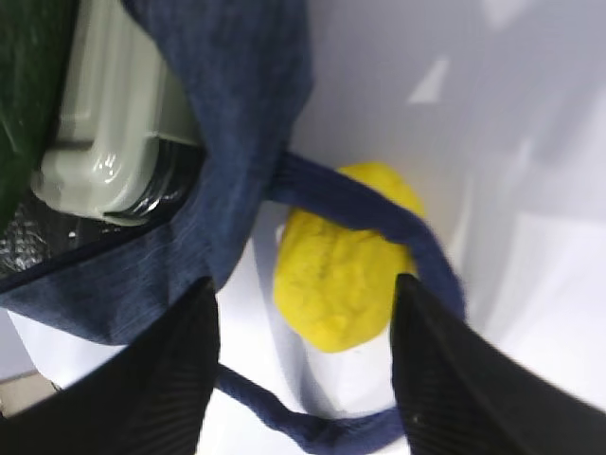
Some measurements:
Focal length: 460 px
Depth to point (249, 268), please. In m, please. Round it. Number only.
0.26

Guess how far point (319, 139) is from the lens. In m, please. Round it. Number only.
0.23

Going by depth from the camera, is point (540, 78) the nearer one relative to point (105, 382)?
No

